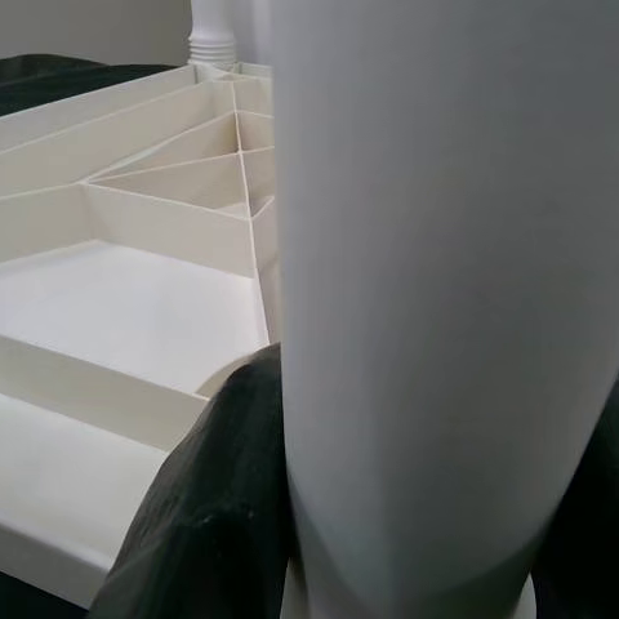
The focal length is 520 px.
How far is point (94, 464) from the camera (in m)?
0.155
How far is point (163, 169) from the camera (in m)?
0.281
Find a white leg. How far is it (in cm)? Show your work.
Position in the image: (212, 41)
Edges: (191, 34), (232, 34)
Apparent size = 232 − 191 = 41 px
Real size ≈ 4.2 cm
Depth = focal length × real size ÷ apparent size = 520 × 4.2 ÷ 41 = 53.3 cm
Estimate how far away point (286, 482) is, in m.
0.062
